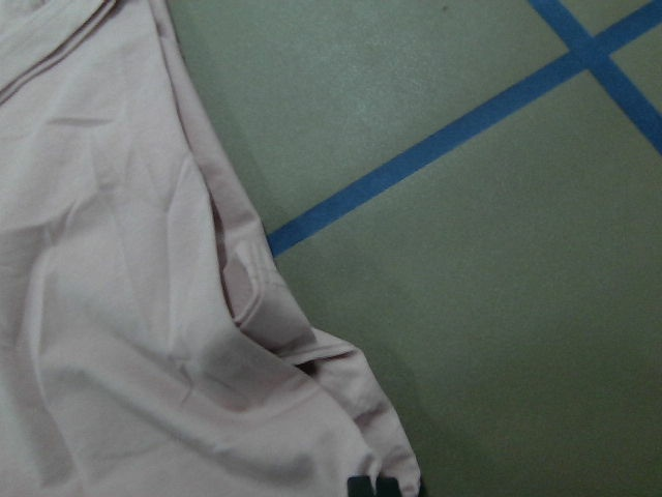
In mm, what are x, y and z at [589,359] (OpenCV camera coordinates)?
(89, 39, 166)

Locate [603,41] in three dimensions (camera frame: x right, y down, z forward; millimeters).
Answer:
(109, -83, 192)

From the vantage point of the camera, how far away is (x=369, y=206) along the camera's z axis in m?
0.195

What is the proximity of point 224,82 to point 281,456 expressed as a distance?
163 mm

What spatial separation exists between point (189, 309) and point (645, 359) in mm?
163

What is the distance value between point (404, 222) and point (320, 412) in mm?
79

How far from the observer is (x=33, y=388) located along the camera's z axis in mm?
197

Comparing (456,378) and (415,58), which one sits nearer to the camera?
(456,378)

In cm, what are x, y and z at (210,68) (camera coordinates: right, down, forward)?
(-5.8, -8.4, 22.6)

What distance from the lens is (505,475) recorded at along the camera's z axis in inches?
6.44

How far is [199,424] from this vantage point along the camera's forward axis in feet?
0.581

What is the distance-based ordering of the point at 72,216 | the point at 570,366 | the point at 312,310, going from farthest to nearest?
the point at 72,216
the point at 312,310
the point at 570,366

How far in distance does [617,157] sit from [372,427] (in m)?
0.135

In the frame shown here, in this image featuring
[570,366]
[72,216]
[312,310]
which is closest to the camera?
[570,366]

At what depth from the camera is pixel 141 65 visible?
0.738ft

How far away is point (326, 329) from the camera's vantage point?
0.187 metres

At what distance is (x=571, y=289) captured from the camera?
6.80 inches

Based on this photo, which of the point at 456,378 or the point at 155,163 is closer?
the point at 456,378

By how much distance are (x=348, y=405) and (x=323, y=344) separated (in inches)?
0.92

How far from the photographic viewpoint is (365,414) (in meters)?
0.170

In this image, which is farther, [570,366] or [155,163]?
[155,163]

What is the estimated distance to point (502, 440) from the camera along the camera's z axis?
0.166m

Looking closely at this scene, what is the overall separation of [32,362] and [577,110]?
24.4 centimetres
